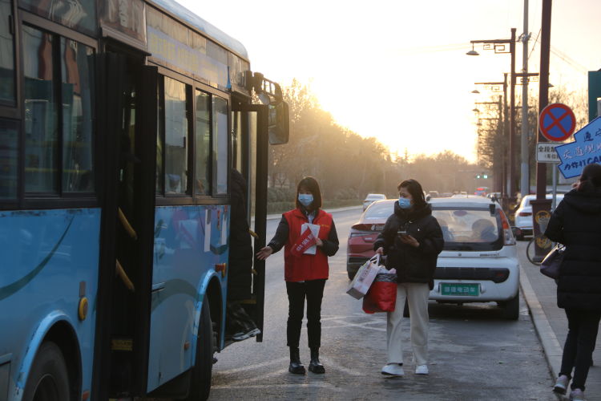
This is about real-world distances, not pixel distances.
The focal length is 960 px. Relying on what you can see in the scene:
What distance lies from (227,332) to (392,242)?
1720 millimetres

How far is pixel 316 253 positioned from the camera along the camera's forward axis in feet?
27.7

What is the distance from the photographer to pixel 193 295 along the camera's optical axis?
6.84 metres

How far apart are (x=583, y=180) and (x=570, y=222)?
13.7 inches

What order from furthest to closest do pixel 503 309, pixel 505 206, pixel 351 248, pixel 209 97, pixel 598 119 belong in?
1. pixel 505 206
2. pixel 351 248
3. pixel 503 309
4. pixel 598 119
5. pixel 209 97

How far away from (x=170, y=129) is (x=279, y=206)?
57540 mm

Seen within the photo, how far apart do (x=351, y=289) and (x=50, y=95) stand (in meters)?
4.64

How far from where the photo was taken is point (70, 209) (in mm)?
4555

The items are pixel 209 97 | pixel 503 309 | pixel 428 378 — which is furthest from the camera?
pixel 503 309

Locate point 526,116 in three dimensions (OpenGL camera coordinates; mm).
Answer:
(9208, 3418, -39094)

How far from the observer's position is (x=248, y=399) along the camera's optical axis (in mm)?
7398

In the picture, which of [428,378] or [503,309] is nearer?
[428,378]

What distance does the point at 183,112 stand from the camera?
651 cm

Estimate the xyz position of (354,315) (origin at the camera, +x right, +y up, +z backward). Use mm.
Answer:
(736, -1565, -13031)

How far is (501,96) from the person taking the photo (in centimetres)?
7188

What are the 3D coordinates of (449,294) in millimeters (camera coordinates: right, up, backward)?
(1943, -1230, -12516)

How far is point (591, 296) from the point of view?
7141 mm

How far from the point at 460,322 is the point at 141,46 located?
311 inches

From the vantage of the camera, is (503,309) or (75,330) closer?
(75,330)

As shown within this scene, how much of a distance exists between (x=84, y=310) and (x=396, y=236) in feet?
14.5

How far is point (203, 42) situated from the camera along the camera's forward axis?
7.17 meters

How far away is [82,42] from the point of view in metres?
4.81
